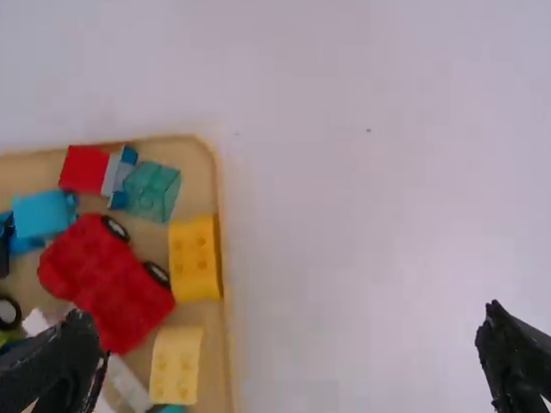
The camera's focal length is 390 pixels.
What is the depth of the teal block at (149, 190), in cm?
29.9
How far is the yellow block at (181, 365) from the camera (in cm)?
26.6
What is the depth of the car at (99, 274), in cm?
28.2
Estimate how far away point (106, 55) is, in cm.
33.6
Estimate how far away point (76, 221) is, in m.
0.278
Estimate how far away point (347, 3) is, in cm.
33.4
